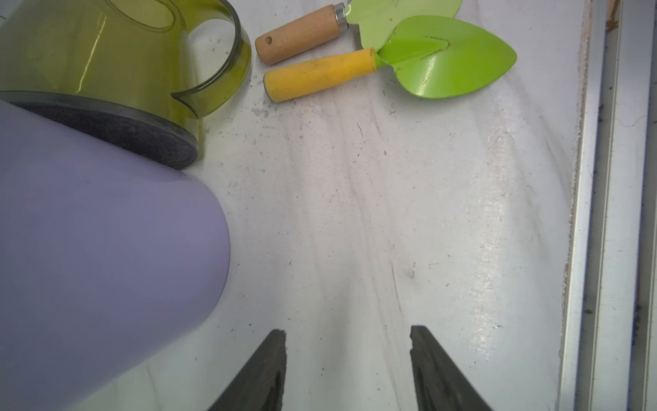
Moving straight along its axis, the tool tip reaches the level of the pale green trowel at <377, 16> after 0.18m.
The side-to-side move that centers the gripper on the pale green trowel at <377, 16> is 0.03m to the right.
The straight-line distance between the gripper tips and the olive watering can at <97, 64> is 0.21m.
Relative to the gripper, the bright green trowel at <446, 57> is on the right.
Straight-line range from the fingertips to the wooden handle at <291, 82>: 0.18m.
The forward distance from the fingertips along the tool axis to the bright green trowel at <446, 57> is 0.14m.
